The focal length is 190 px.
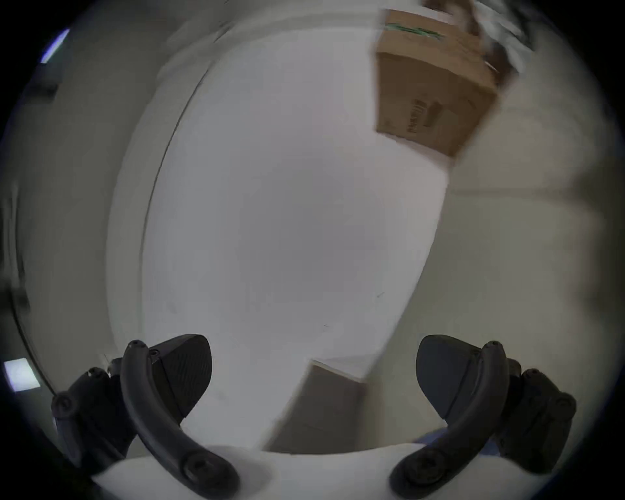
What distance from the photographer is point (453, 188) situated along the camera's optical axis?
0.72 m

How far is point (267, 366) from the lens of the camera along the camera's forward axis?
46.59 inches

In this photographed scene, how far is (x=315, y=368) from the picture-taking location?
101.6cm

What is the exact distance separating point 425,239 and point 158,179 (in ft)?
8.17

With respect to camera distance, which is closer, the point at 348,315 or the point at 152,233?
the point at 348,315

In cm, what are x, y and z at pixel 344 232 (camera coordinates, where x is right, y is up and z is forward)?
(17.5, 10.4, 101.7)

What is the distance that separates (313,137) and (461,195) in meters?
0.90

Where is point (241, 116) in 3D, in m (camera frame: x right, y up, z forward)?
(-0.572, 1.082, 1.162)

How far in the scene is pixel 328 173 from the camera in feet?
3.35

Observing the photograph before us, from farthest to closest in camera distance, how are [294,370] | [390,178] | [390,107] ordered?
1. [294,370]
2. [390,178]
3. [390,107]

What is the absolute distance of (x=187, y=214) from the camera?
4.342 ft

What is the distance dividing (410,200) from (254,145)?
1087 millimetres

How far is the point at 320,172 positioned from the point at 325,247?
44.7 centimetres

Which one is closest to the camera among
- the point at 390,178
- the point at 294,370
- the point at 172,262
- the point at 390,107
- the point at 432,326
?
the point at 432,326

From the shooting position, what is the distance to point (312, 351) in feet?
3.59

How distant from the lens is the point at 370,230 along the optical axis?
981 millimetres

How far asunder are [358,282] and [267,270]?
55.9 centimetres

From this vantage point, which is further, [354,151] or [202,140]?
[202,140]

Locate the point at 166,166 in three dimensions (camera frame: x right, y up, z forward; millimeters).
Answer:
(-1546, 890, 1416)

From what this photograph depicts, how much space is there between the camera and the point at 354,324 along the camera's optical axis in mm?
1023

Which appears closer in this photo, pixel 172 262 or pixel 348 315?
pixel 348 315

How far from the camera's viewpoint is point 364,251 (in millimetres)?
994

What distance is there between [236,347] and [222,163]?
4.699ft
